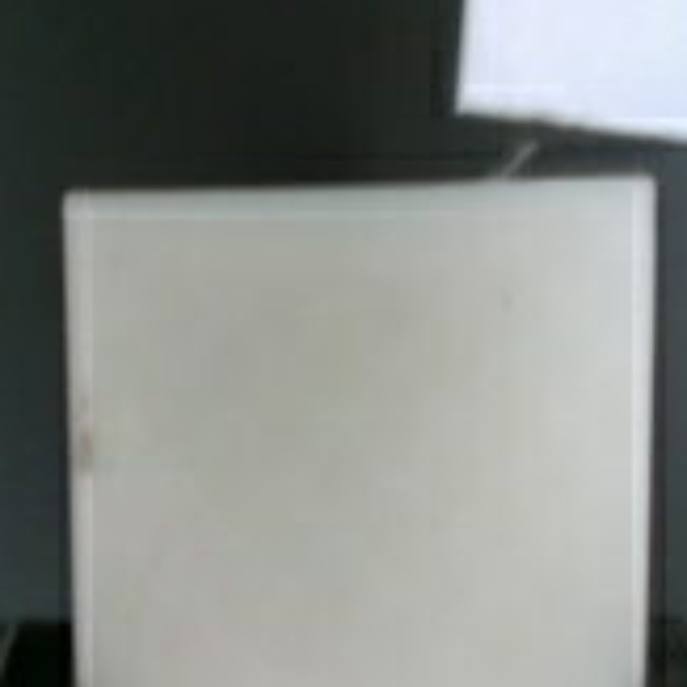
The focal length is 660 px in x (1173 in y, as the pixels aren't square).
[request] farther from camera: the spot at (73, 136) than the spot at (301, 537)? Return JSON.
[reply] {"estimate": true}
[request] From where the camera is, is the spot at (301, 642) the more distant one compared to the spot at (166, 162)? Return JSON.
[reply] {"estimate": false}
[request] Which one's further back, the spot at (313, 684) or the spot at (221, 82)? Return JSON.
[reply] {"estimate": "spot at (221, 82)"}
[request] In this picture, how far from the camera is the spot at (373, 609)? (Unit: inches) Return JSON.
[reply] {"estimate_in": 4.1}
